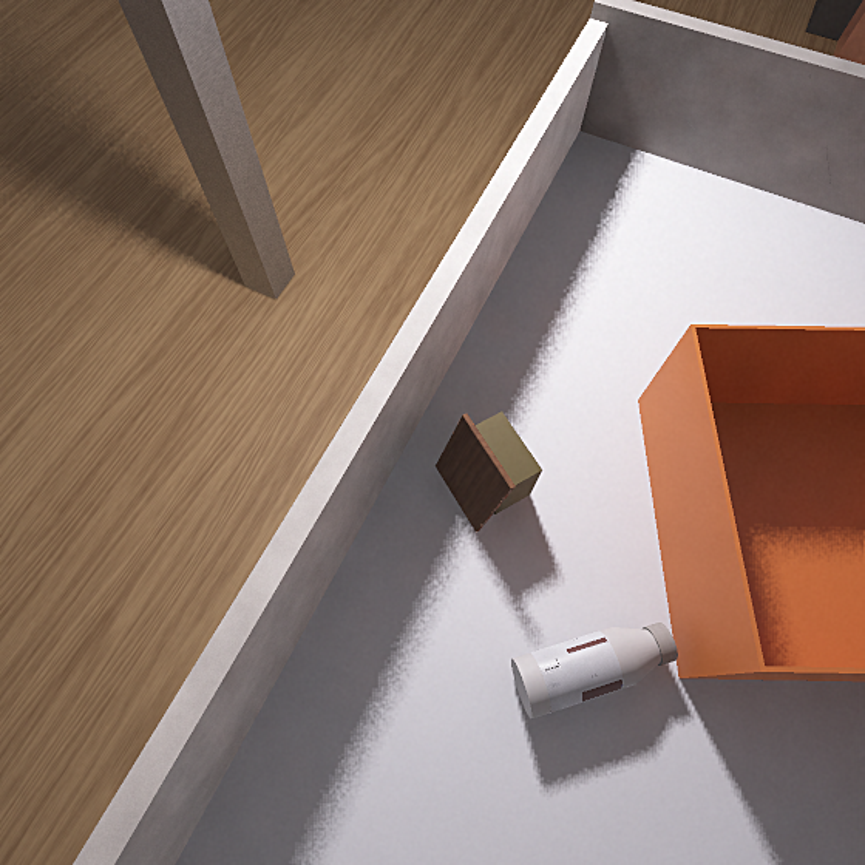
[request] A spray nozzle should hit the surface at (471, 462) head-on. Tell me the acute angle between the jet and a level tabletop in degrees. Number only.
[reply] 17
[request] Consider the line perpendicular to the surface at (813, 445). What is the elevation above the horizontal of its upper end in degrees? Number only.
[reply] 90
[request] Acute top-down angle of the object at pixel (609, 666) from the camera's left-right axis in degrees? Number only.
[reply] 16
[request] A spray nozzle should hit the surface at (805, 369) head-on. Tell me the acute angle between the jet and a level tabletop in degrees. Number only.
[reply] 0
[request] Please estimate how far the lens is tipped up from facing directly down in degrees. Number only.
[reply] 25
